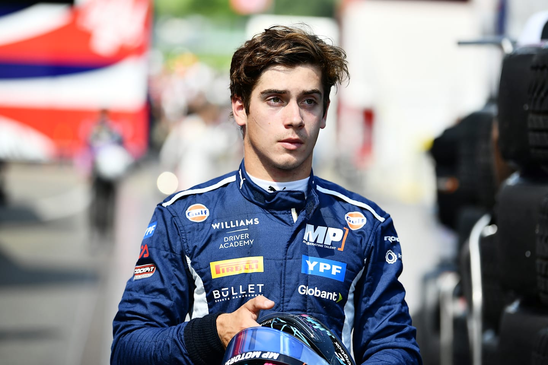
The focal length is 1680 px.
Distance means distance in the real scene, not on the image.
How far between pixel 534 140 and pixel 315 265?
224 cm

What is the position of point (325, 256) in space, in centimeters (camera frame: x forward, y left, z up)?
(564, -17, -25)

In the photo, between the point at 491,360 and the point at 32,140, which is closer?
the point at 491,360

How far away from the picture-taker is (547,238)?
712 centimetres

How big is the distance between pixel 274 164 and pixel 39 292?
13.7m

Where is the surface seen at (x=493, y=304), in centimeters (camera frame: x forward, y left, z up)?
(960, -126, -70)

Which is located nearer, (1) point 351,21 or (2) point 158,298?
(2) point 158,298

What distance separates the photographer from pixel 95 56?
4559 centimetres

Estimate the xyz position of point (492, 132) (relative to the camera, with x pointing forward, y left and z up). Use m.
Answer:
(10.85, -1.41, 0.32)

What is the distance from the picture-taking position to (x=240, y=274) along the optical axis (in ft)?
18.3

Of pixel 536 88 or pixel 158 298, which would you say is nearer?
pixel 158 298

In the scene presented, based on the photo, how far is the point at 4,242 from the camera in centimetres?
2584

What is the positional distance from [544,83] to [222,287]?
7.59 feet

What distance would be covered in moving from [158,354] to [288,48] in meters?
1.11

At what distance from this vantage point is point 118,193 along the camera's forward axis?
33.6 m

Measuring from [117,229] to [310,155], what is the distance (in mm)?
22780

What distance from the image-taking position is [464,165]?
1367 cm

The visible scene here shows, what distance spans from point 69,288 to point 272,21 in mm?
37651

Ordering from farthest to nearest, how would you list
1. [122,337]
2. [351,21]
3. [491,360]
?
[351,21]
[491,360]
[122,337]

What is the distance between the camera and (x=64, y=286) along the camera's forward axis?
795 inches

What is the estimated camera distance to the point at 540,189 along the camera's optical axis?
7.54m

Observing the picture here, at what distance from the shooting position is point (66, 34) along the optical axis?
4534cm

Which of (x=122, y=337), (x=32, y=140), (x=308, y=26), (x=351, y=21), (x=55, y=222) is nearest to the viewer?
(x=122, y=337)
